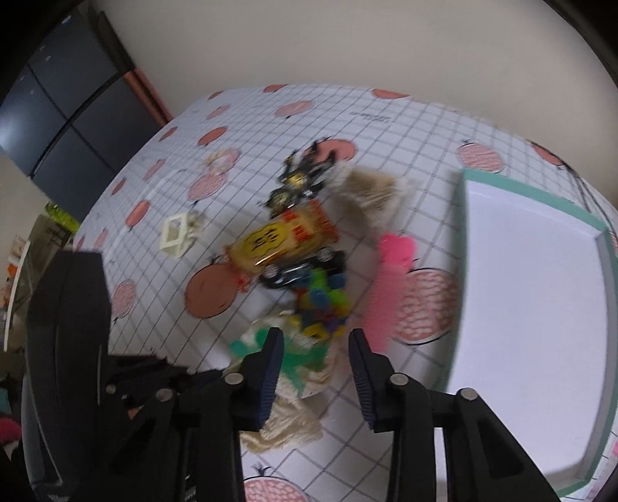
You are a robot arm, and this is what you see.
Input: What's the depth to pixel (294, 231) in inches? No need to be exact.
Output: ~8 inches
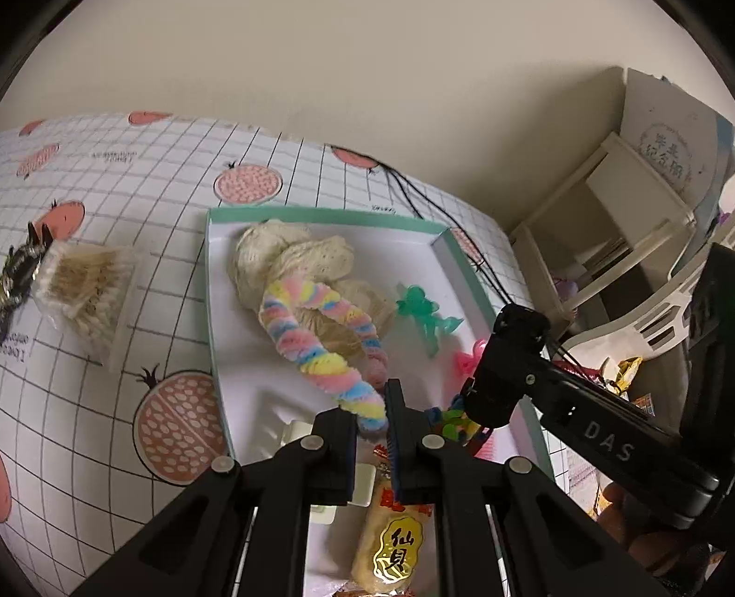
Input: What's the depth to pixel (238, 383) in inches? No need to be exact.
Output: ~6 inches
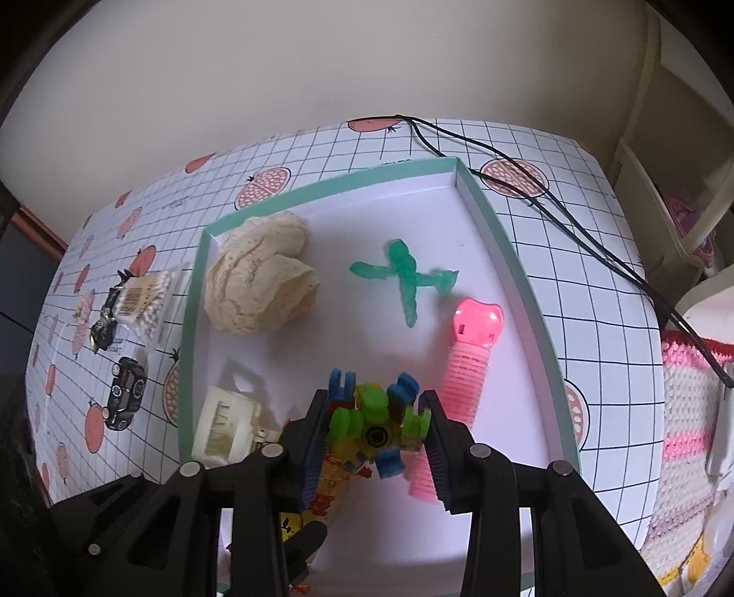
Input: What's the depth to pixel (231, 177) in inches? No need to be exact.
Output: ~11 inches
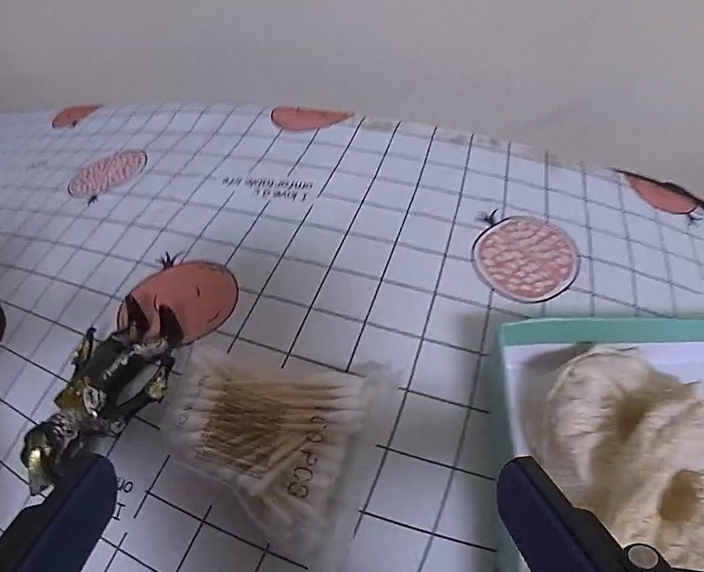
Input: What's the depth to pixel (329, 86) in inches? No need to be exact.
Output: ~15 inches
